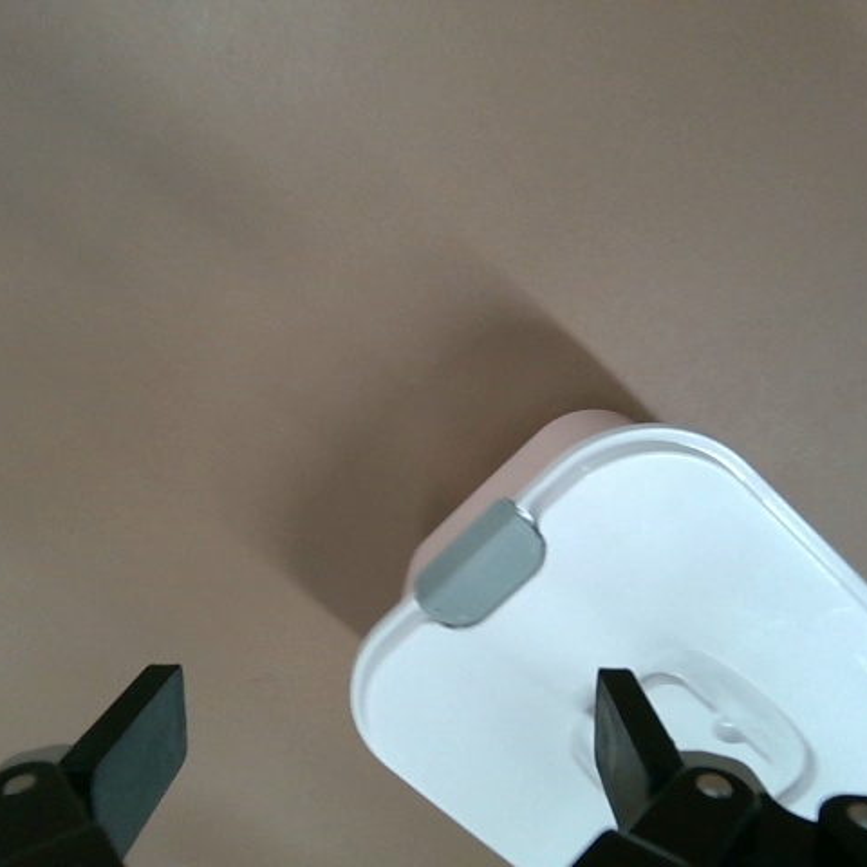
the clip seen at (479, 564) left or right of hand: right
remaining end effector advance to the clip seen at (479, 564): 15.3 cm
